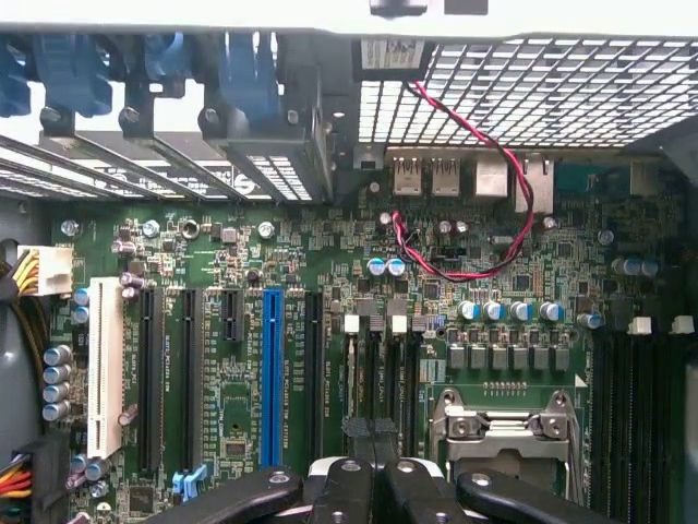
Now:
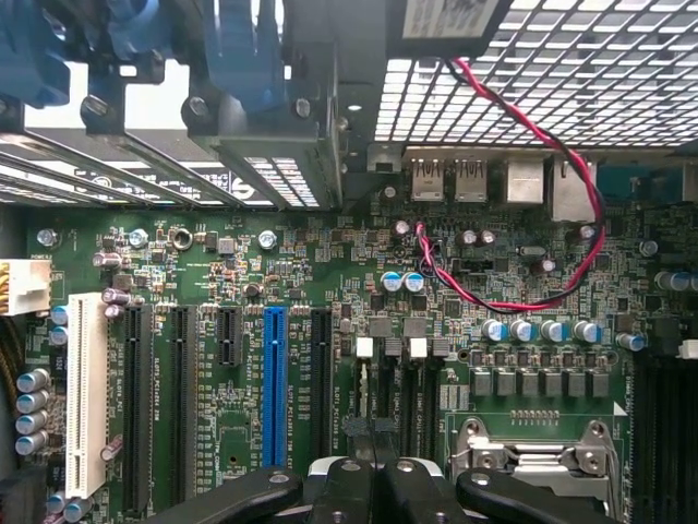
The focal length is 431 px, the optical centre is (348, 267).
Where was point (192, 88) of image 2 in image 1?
[206, 102]
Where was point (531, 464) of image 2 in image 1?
[500, 429]
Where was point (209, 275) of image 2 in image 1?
[214, 261]
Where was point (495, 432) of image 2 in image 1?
[469, 402]
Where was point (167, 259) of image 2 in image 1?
[176, 247]
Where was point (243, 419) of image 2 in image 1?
[244, 390]
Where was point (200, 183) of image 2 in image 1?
[208, 179]
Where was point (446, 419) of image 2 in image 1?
[426, 390]
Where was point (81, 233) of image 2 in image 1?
[99, 224]
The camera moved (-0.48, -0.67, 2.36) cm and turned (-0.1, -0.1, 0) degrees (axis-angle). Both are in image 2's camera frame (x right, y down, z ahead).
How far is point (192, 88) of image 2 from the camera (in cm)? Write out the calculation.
In image 1: (206, 102)
Lens distortion: small
Corrected for the turn = (206, 102) rotated by (0.1, 0.1, 0) degrees = (207, 101)
Parallax in x = 207 − 192 = 15 px
Pixels from centre = 207 − 348 = -141 px
Depth = (focal length × move right − pixels from centre × move ahead) ÷ parallax = (431 × (-0.48) − (-141) × 2.36) ÷ 15 = (-206.88 − (-332.76)) ÷ 15 = 125.88 ÷ 15 = 8.4 cm
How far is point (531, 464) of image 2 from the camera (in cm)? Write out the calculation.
In image 1: (500, 429)
Lens distortion: small
Corrected for the turn = (500, 429) rotated by (0.1, 0.1, 0) degrees = (501, 428)
Parallax in y = 428 − 464 = -36 px
Pixels from centre = 428 − 267 = 161 px
Depth = (focal length × move down − pixels from centre × move ahead) ÷ parallax = (431 × (-0.67) − 161 × 2.36) ÷ (-36) = (-288.77 − 379.96) ÷ (-36) = -668.73 ÷ (-36) = 18.6 cm
